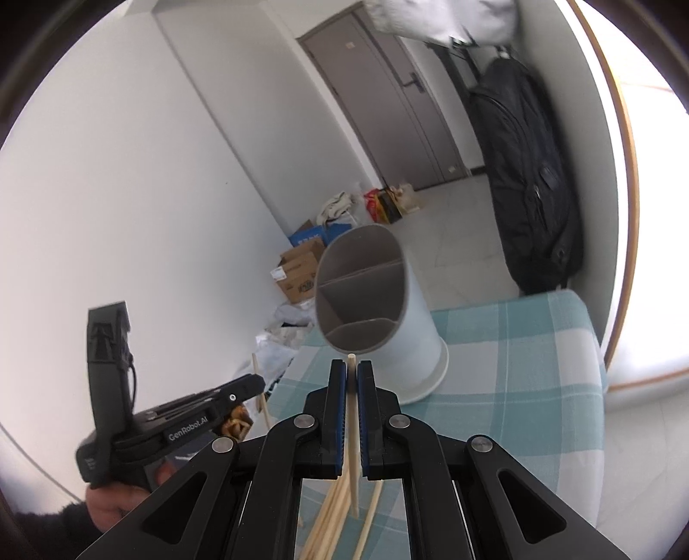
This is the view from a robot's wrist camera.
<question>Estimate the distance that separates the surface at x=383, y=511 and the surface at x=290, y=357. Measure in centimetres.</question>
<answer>About 87 cm, straight-line.</answer>
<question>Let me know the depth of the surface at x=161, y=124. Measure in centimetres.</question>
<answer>82 cm or so.</answer>
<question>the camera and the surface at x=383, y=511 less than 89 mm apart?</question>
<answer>No.</answer>
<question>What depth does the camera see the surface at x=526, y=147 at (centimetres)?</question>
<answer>About 28 cm from the camera.</answer>
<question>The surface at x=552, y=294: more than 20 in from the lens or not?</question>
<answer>No.</answer>
